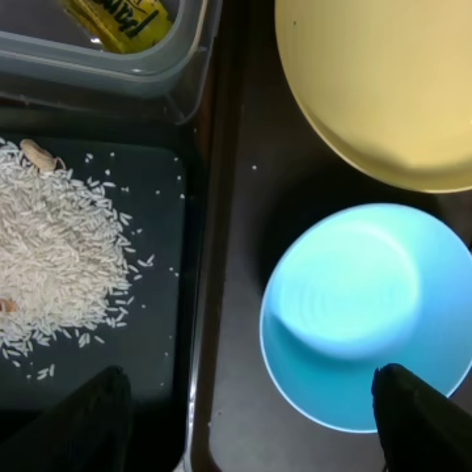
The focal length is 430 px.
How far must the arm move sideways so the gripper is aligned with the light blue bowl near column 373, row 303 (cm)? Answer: right 7.6
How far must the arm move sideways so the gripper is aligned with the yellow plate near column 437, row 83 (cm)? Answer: right 11.1
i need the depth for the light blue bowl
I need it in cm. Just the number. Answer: 26.1
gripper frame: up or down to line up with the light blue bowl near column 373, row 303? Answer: down
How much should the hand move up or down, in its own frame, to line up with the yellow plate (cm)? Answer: up 4.4
